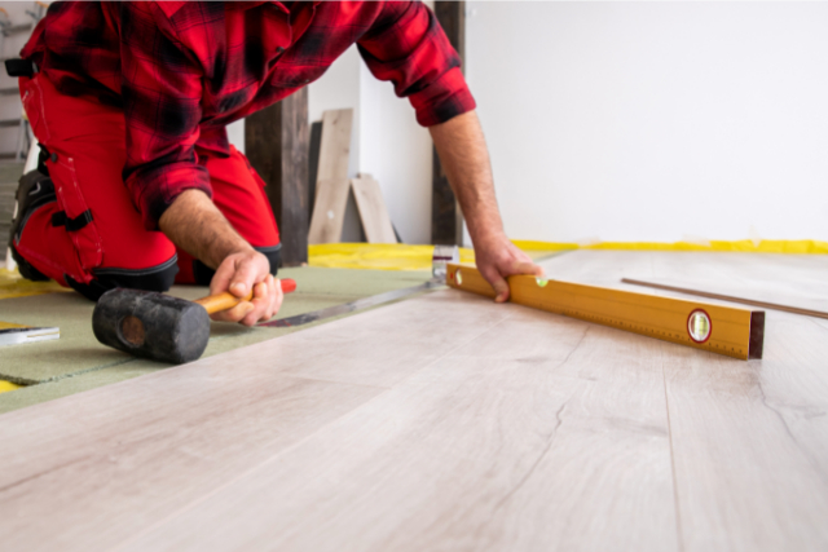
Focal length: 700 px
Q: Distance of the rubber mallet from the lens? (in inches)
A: 37 inches
